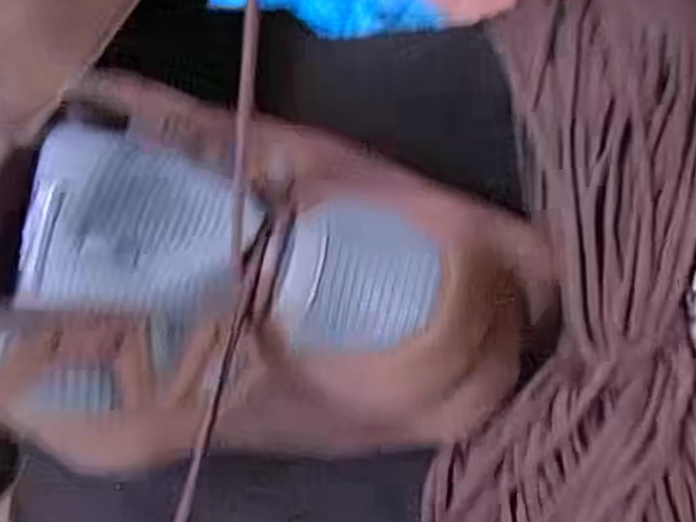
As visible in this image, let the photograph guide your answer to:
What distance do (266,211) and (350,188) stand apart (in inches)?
1.53

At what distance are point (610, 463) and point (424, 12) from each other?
60.9cm

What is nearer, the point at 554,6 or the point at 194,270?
the point at 194,270

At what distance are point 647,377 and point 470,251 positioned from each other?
0.10 m

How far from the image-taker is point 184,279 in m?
0.29

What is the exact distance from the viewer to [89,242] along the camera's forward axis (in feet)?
0.95

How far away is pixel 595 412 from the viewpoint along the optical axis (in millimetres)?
311

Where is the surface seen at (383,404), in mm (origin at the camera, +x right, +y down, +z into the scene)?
(16, 63, 314)

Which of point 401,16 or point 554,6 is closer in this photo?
point 554,6

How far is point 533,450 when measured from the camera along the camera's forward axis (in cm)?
31.6

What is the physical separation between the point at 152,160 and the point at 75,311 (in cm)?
7.0

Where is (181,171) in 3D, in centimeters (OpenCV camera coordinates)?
(-6.9, -3.7, 30.0)

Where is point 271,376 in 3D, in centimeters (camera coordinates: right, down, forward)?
(-3.2, 4.8, 29.6)

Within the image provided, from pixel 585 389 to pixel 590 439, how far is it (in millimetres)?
21

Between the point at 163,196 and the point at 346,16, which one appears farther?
the point at 346,16

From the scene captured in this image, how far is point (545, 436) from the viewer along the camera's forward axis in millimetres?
315

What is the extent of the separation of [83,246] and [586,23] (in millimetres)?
276

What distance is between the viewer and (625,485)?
30.1cm

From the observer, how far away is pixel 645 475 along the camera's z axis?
0.30 metres

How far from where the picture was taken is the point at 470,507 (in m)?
0.33

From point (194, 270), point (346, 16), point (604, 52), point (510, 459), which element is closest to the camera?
point (194, 270)

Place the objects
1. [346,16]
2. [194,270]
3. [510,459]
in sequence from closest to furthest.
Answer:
1. [194,270]
2. [510,459]
3. [346,16]

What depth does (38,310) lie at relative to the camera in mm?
263
